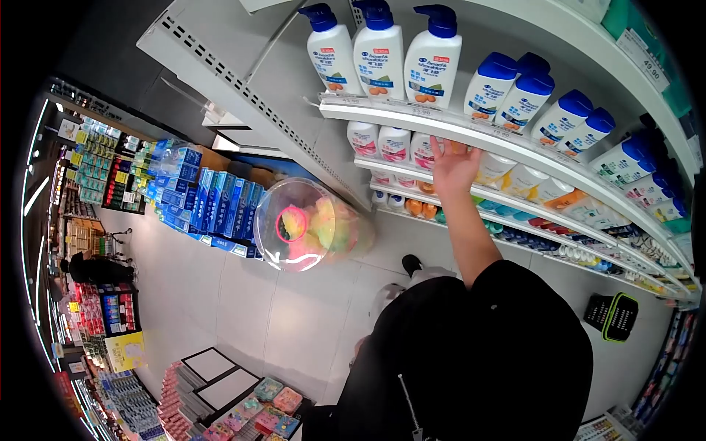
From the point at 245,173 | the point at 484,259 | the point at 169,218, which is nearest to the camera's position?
the point at 484,259

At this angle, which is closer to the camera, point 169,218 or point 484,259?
point 484,259

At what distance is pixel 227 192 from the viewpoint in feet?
2.256

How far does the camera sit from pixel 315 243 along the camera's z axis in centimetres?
81.8

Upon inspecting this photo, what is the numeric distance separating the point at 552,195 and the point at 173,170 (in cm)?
122.6

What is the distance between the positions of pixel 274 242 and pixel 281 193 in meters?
0.214

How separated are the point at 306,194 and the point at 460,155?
82.2cm

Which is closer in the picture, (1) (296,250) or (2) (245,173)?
(1) (296,250)

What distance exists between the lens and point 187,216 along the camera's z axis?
2.135ft

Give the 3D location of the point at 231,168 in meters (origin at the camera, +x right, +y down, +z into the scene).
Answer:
(-0.579, -0.250, 0.852)

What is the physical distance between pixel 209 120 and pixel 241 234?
425 mm

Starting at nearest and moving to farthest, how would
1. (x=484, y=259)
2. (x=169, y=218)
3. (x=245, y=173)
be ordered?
(x=484, y=259) < (x=169, y=218) < (x=245, y=173)

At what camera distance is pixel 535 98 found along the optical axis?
0.218 m

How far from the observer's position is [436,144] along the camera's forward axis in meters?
0.448

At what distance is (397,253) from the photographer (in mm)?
1401

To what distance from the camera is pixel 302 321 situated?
1.459 meters

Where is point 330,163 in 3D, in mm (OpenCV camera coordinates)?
(-105, -197, 707)

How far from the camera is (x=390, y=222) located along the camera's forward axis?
4.605ft

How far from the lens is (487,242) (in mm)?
377

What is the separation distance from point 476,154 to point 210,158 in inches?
34.29

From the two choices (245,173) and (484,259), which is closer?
(484,259)

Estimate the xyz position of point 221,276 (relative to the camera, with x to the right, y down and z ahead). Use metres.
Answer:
(-1.207, 0.444, 1.616)

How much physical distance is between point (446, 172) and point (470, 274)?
0.663 ft
